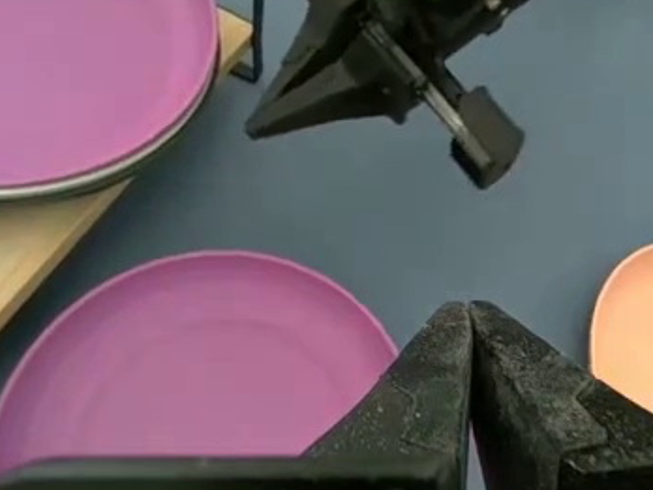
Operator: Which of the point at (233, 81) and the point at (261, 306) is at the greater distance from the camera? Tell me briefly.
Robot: Farther: the point at (233, 81)
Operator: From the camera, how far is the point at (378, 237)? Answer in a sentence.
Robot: The camera is 15.1 inches from the point at (378, 237).
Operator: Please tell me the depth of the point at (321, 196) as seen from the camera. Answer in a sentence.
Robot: It's about 15.4 inches away.
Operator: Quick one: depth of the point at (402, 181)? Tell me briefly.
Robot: 15.9 inches from the camera.
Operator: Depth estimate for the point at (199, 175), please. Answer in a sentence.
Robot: It's about 15.3 inches away.
